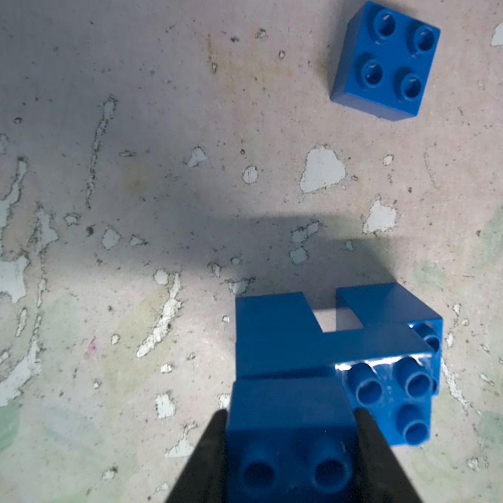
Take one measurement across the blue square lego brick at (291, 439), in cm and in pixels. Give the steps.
True size: about 3.0 cm
Edge pixels: (226, 439), (357, 439)
Size in the image = 357 - 226 = 131 px
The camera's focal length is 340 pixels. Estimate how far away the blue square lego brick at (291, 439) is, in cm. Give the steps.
Depth = focal length * true size / size in the image = 340 * 3.0 / 131 = 7.8 cm
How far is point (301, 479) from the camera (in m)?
0.075
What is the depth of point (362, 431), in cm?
8.2
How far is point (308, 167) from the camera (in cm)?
14.8
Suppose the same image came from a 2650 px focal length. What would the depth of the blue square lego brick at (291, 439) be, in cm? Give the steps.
Depth = focal length * true size / size in the image = 2650 * 3.0 / 131 = 60.7 cm
